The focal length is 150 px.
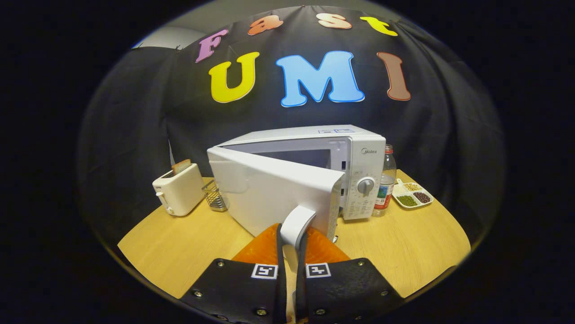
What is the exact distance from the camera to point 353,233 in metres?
0.304

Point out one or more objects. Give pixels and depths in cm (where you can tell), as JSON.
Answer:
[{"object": "white toaster", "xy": [178, 195], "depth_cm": 39.0}, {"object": "clear bottle", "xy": [386, 184]}, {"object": "wooden worktop", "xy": [179, 252]}, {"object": "small wire rack", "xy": [214, 195]}, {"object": "microwave door", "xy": [269, 193]}, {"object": "white divided dish", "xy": [412, 194], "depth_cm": 37.3}]

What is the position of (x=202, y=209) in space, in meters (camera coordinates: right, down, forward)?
(-0.334, 0.180, 0.458)

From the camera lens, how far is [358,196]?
1.008 ft

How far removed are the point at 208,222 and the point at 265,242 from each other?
1.318ft

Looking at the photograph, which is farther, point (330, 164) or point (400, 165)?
point (400, 165)

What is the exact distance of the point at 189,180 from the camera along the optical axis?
0.462 meters

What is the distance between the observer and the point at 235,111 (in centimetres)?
62.5

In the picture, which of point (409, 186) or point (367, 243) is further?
point (409, 186)

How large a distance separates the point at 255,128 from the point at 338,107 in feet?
1.243

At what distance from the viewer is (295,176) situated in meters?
0.131

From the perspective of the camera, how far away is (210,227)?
366 mm

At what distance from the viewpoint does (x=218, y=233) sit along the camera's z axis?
33.8cm

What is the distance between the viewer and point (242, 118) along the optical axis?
63.5 cm

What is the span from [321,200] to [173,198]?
1.684 ft

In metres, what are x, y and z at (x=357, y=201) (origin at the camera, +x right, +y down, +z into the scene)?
(0.155, 0.091, 0.313)

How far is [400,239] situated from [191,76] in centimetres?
127.8

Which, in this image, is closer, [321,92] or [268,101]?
[321,92]
